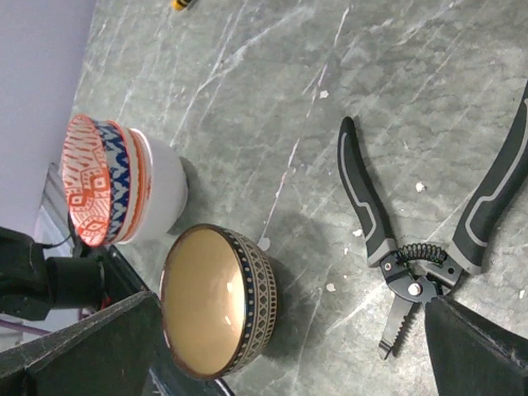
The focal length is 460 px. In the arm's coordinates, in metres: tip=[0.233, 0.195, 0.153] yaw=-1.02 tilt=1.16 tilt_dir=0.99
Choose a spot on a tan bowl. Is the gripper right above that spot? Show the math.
Tan bowl: pixel (218, 287)
Where the gripper would land: (483, 299)
Gap right in the picture ≈ -0.212 m
Gap up in the picture ≈ 0.009 m
Picture right, in the arm's axes = (cos(yaw), sin(yaw)) = (cos(-1.02), sin(-1.02)) = (0.523, -0.852)
Picture up, in the arm's axes = (-sin(yaw), cos(yaw)) = (0.852, 0.523)
Move = gap right · picture right + gap up · picture up = -0.212 · (0.523, -0.852) + 0.009 · (0.852, 0.523) = (-0.103, 0.185) m
Target = tip + move = (0.233, 0.195) + (-0.103, 0.185) = (0.130, 0.380) m
Distance to move = √((-0.103)² + 0.185²) = 0.212 m
Lined up (within 0.02 m)? 0.212 ≥ 0.02, so no
